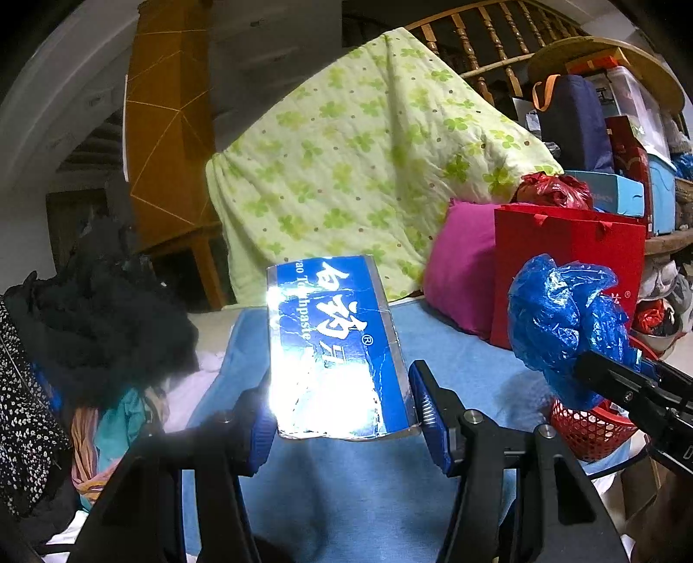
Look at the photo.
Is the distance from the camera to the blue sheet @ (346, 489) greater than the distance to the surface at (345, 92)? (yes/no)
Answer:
no
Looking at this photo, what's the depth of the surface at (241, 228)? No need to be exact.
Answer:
approx. 111 cm
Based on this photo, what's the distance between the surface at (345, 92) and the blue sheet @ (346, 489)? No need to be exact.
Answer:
approx. 144 cm
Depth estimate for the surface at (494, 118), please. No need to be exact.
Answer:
approx. 68 cm
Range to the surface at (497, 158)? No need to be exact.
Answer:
approx. 65 cm
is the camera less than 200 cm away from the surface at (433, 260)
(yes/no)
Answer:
yes
